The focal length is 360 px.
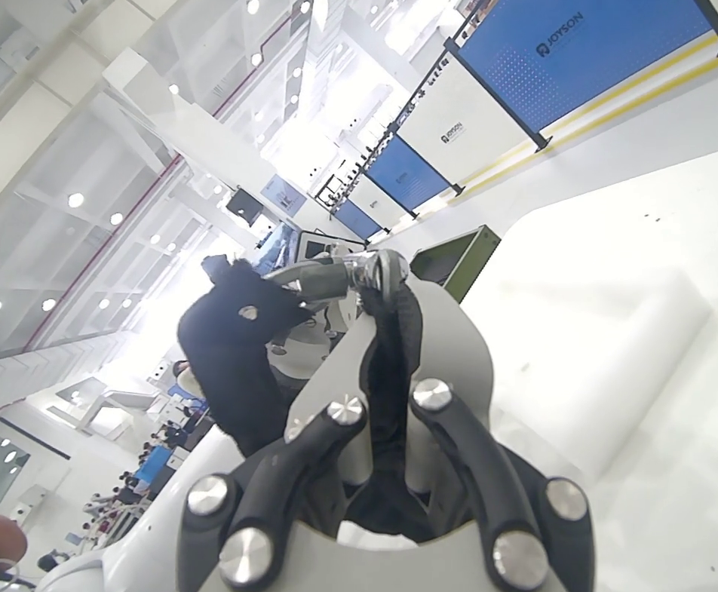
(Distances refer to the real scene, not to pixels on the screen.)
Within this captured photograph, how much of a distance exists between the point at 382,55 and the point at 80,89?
13.639 feet

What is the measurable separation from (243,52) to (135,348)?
514.5cm

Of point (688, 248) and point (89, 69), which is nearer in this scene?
point (688, 248)

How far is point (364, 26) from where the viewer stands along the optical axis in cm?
575.9

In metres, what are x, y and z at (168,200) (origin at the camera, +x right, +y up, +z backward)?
(-3.291, 1.654, -6.515)

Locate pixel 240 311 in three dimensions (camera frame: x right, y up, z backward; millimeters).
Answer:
(-48, -6, -151)

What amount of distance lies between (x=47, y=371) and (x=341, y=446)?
7.798 m

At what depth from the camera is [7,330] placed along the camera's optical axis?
17.745 feet

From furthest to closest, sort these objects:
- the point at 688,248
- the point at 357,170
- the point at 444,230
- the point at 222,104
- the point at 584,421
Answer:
the point at 222,104, the point at 357,170, the point at 444,230, the point at 688,248, the point at 584,421

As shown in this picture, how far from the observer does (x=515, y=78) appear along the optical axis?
8.738 feet

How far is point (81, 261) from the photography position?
5.992m

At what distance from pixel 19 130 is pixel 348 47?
15.276ft

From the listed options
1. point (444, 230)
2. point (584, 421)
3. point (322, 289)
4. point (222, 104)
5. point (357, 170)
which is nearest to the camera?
point (322, 289)

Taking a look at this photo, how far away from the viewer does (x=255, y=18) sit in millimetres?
5158

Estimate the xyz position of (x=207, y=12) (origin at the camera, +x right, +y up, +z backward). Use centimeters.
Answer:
(-186.7, 350.0, -457.3)

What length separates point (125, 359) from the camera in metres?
6.466

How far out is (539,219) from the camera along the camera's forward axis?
21.63 inches

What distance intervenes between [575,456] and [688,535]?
0.073 metres

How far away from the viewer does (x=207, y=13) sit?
4.585 m

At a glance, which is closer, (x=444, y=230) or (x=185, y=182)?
(x=444, y=230)

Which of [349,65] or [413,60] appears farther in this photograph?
[349,65]

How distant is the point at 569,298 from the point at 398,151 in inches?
170.49

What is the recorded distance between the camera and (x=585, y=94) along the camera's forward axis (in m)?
2.432
